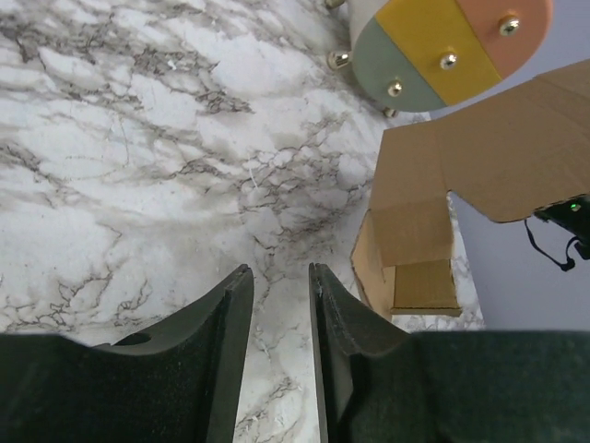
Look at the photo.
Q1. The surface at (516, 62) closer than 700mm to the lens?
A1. Yes

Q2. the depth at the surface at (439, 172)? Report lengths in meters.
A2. Approximately 0.226m

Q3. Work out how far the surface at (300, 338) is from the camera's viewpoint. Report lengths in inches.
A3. Approximately 13.4in

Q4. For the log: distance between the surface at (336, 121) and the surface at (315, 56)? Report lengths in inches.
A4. Approximately 3.7in

